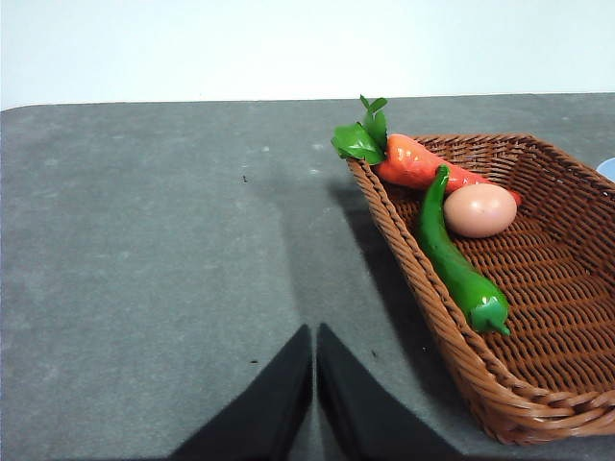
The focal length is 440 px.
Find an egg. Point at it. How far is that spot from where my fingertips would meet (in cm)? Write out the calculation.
Where the fingertips would meet: pixel (318, 335), depth ≈ 12.3 cm
Egg: pixel (479, 210), depth ≈ 34.3 cm
Ahead = object depth − fingertip depth = 34.3 − 12.3 = 22.0 cm
Right of the fingertips ≈ 12.8 cm
Down from the fingertips ≈ -4.5 cm
Straight-line distance = √(ahead² + right² + down²) = √(22.0² + 12.8² + (-4.5)²) = 25.8 cm
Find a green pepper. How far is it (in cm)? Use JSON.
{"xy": [481, 302], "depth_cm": 25.1}
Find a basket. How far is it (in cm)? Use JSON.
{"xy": [548, 258], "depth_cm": 35.0}
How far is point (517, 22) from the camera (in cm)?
73.4
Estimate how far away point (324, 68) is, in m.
0.727
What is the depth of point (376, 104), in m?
0.403
